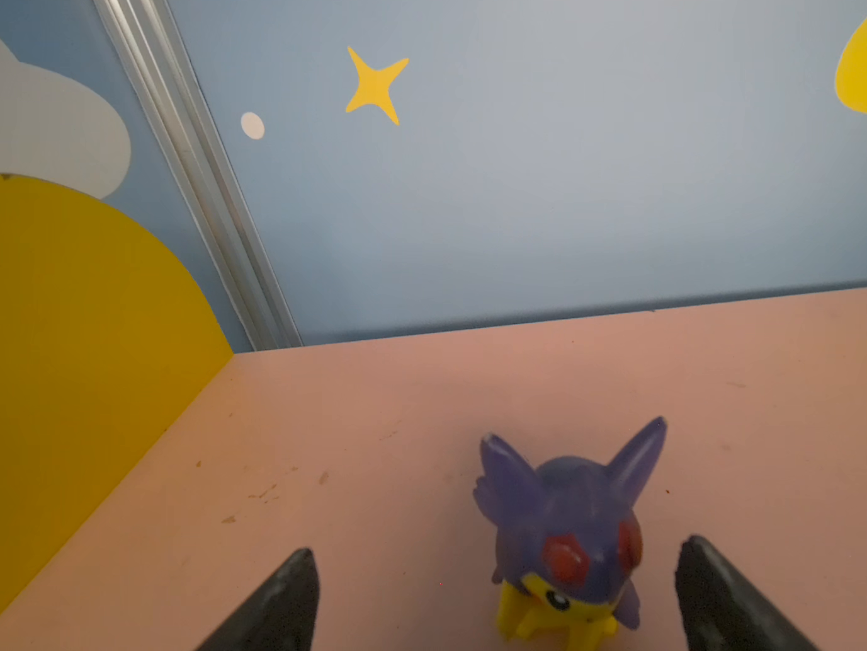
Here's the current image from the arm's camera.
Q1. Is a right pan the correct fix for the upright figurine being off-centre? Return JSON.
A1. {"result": "yes"}

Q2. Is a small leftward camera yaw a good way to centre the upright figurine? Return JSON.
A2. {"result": "no"}

